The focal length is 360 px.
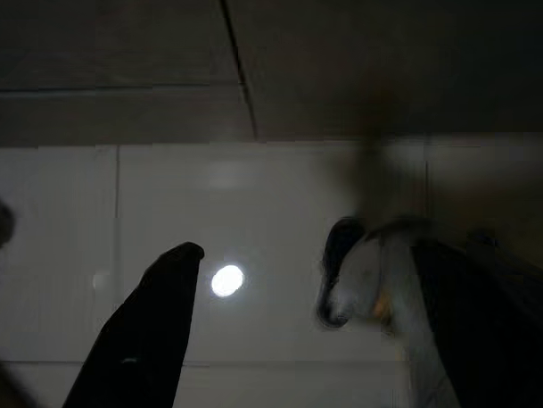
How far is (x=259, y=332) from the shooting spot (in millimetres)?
648

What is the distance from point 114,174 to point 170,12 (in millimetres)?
476

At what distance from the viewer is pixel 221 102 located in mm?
416

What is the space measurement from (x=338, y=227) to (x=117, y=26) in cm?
46.3

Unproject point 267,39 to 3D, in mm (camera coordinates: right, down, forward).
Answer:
(-2, -127, 281)

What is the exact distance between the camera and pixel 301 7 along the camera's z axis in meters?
0.241

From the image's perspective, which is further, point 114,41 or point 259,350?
point 259,350

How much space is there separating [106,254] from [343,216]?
433 millimetres

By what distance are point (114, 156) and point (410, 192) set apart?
0.538 metres

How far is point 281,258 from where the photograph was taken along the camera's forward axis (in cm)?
64.8

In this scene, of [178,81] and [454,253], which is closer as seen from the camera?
[454,253]

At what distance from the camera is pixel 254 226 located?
2.135 feet

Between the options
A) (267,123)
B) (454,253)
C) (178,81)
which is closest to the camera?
(454,253)

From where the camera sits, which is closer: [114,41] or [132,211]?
[114,41]

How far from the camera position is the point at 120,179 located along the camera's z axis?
0.666 metres

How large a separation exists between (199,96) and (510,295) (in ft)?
1.242

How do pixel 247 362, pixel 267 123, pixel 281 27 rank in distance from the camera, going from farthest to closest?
1. pixel 247 362
2. pixel 267 123
3. pixel 281 27

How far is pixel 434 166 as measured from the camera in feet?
2.107

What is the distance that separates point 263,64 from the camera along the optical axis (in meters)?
0.322

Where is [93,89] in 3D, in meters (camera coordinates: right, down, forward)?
(-0.187, -0.120, 0.383)

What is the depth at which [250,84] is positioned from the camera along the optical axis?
365mm

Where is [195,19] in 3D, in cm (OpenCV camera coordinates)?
(-5.3, -13.0, 25.6)

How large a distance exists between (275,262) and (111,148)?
36.1cm
